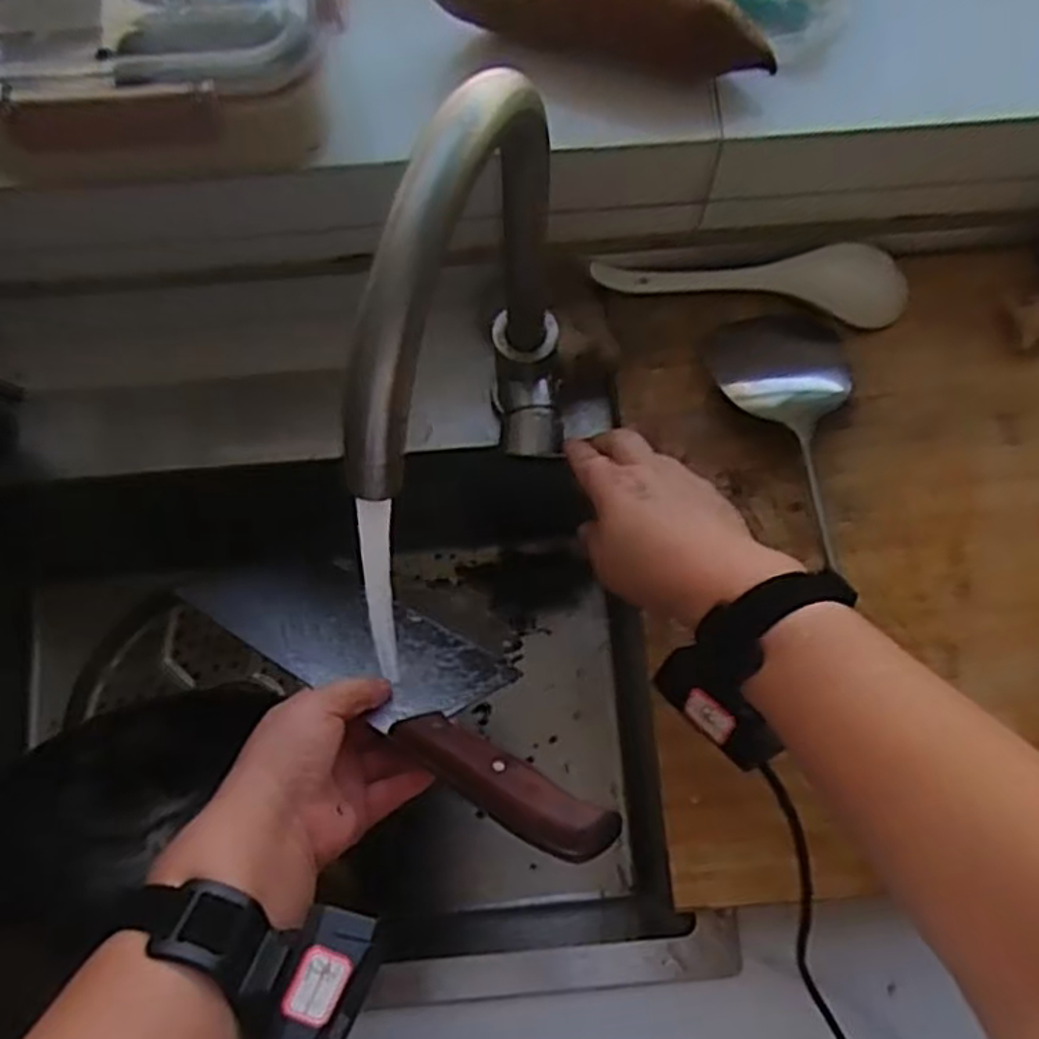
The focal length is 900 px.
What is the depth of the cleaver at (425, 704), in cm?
52.4
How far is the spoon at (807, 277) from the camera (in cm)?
62.0
